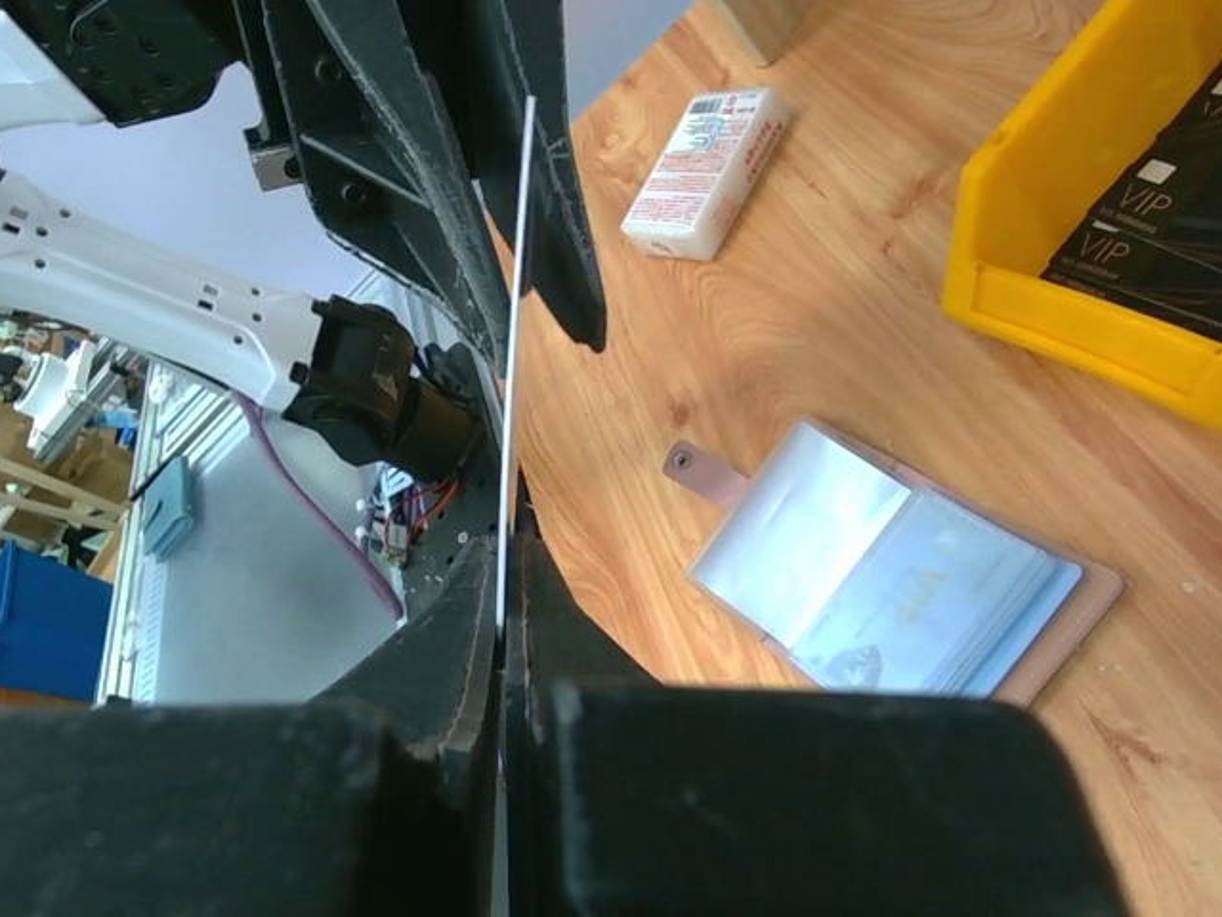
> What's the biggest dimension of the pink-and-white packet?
117 millimeters
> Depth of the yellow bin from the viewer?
326 millimeters
